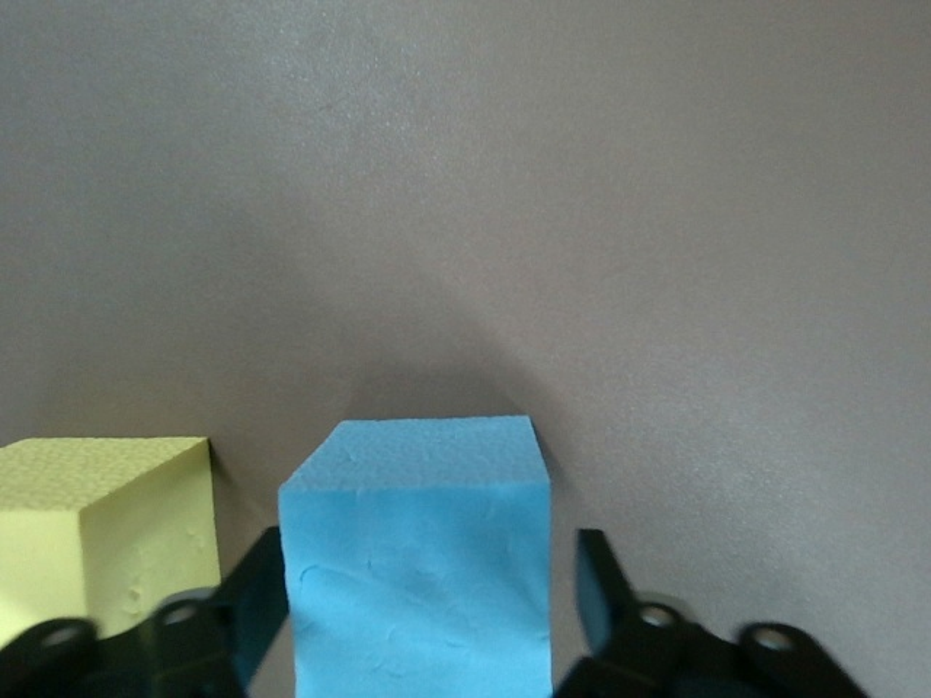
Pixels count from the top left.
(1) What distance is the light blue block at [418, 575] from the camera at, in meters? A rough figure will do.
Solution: 0.12
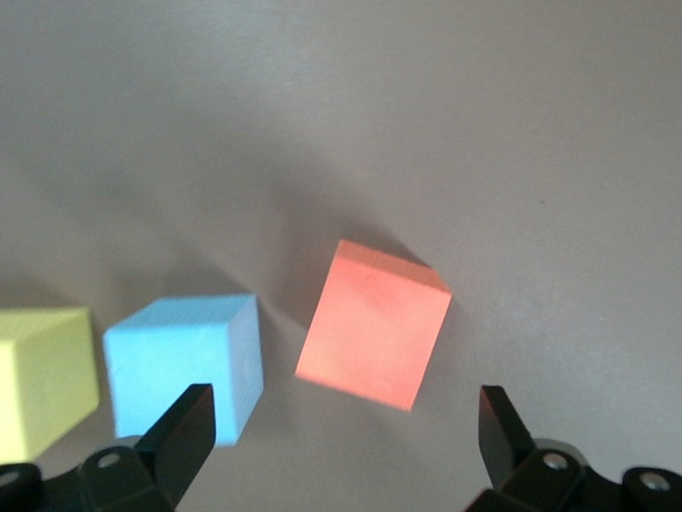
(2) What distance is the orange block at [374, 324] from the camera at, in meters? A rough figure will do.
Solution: 0.21
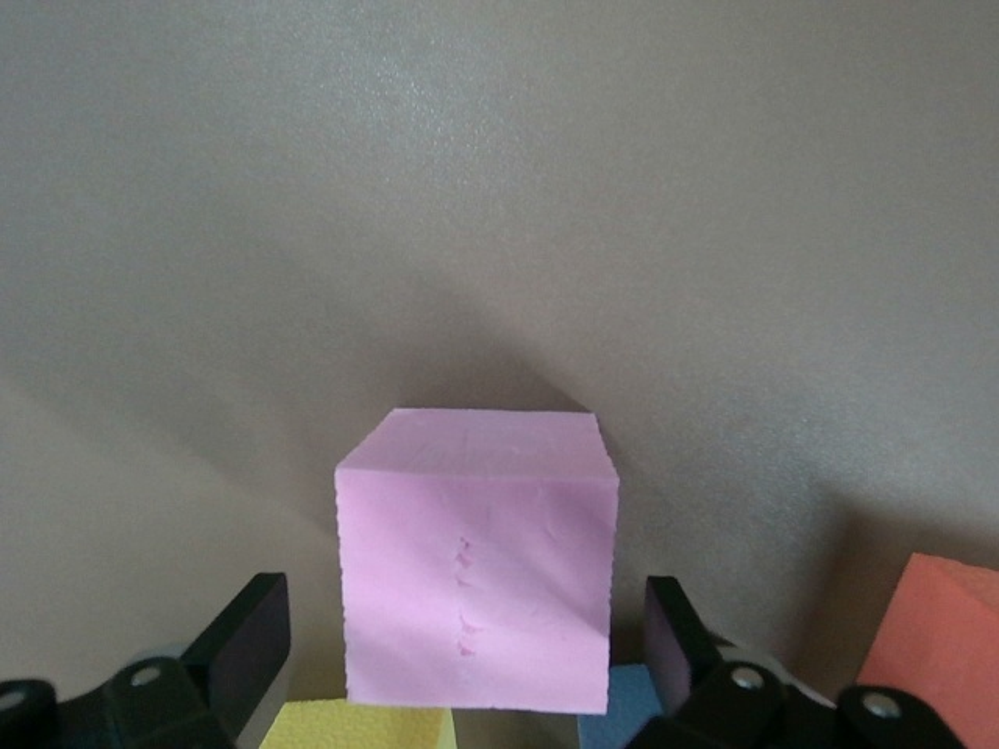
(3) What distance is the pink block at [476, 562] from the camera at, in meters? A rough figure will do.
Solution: 0.13
